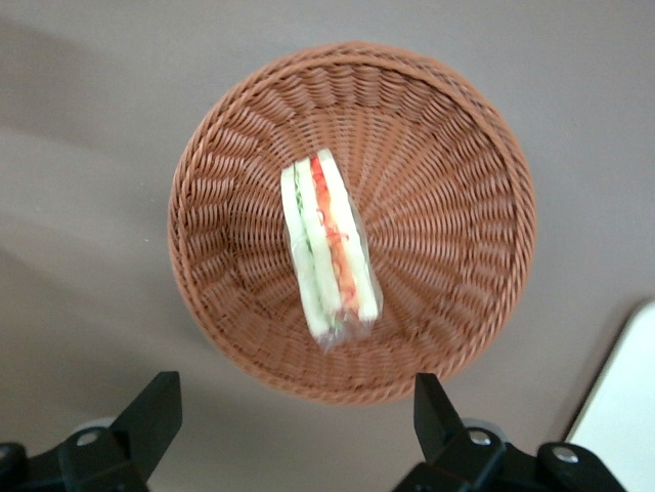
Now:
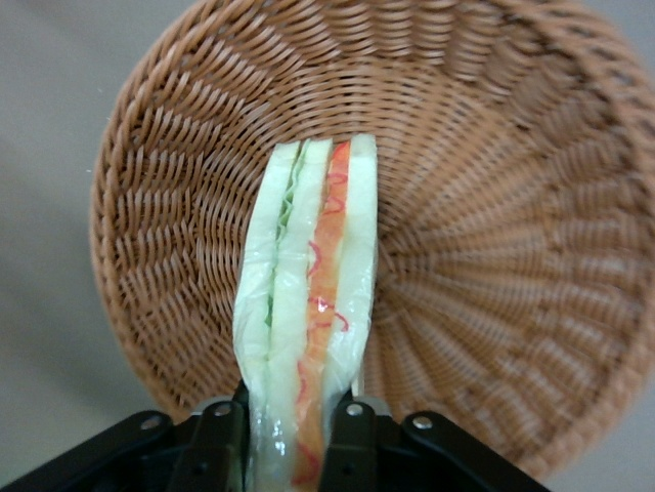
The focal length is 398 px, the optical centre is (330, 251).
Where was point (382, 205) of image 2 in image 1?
[350, 193]
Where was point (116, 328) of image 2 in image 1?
[207, 330]
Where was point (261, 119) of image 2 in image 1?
[258, 167]
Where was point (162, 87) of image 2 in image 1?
[198, 166]
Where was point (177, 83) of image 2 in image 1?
[206, 161]
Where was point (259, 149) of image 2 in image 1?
[262, 185]
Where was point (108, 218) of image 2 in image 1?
[185, 257]
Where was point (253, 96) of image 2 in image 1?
[249, 154]
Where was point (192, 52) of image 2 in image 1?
[212, 140]
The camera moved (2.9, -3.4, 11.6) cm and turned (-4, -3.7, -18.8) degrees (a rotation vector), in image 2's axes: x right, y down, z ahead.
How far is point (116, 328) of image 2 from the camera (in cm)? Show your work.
Match in image 1: (207, 330)
Lens distortion: small
With the camera's turn undone = (207, 330) rotated by (4, 3.7, 18.8) degrees = (221, 262)
Disparity in x = 221 - 116 = 105 px
Pixels from centre = 221 - 330 = -109 px
Depth = (focal length × move right - pixels from centre × move ahead) / disparity = (398 × 2.9 - (-109) × 11.6) / 105 = (1154.2 - (-1264.4)) / 105 = 2418.6 / 105 = 23.0 cm
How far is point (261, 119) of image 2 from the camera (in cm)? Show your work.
Match in image 1: (258, 167)
Lens distortion: small
With the camera's turn undone = (258, 167) rotated by (4, 3.7, 18.8) degrees = (318, 124)
Disparity in x = 318 - 261 = 57 px
Pixels from centre = 318 - 330 = -12 px
Depth = (focal length × move right - pixels from centre × move ahead) / disparity = (398 × 2.9 - (-12) × 11.6) / 57 = (1154.2 - (-139.2)) / 57 = 1293.4 / 57 = 22.7 cm
